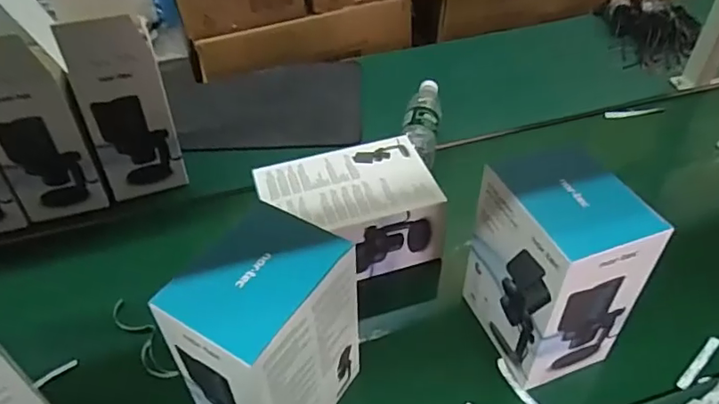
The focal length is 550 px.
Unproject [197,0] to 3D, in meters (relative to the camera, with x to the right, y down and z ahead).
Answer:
(-0.320, -0.398, 1.092)

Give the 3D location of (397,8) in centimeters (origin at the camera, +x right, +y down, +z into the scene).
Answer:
(8.4, -43.0, 122.9)

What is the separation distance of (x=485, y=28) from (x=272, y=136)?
631 millimetres

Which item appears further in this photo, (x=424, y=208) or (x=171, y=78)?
(x=171, y=78)

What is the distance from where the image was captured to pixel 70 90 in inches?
29.17

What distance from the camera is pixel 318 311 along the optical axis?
1.618 ft

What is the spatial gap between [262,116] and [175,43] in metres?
0.610

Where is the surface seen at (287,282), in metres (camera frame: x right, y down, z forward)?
(-0.063, 0.070, 0.484)

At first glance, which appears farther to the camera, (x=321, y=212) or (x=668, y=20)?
(x=668, y=20)

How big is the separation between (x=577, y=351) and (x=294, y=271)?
0.351m

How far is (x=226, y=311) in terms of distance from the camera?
46.7 cm

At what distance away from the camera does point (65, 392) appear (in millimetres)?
659

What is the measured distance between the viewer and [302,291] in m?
0.478

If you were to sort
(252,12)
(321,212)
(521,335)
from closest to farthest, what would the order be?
(521,335)
(321,212)
(252,12)

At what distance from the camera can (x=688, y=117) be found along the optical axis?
112.4cm

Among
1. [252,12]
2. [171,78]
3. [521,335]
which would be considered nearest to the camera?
[521,335]

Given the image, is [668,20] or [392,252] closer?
[392,252]

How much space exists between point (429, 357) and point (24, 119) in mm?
639

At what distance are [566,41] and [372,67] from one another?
0.438m

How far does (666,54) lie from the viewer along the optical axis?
1135 millimetres

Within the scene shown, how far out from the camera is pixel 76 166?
32.05 inches

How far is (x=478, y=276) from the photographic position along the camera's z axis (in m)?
0.683

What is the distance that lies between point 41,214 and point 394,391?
59.8 cm
